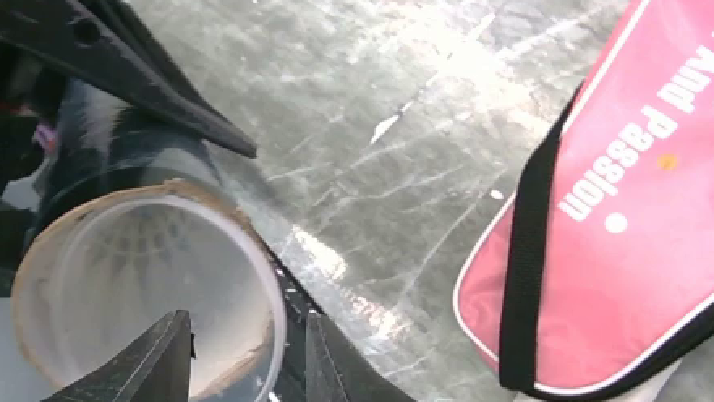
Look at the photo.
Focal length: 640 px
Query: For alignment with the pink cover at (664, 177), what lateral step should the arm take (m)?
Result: Right by 0.207 metres.
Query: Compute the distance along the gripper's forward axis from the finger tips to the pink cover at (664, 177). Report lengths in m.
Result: Approximately 0.155 metres.
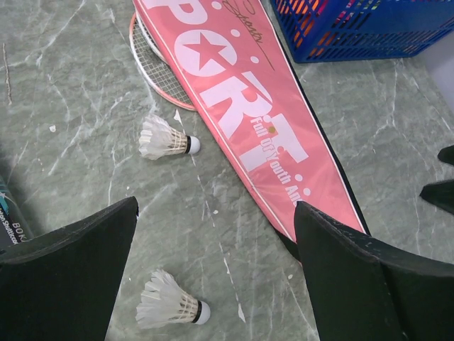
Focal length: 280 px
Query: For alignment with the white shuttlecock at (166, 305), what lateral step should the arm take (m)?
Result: Left by 0.063 metres.
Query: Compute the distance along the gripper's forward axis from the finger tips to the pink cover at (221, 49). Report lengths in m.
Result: Approximately 0.367 metres.
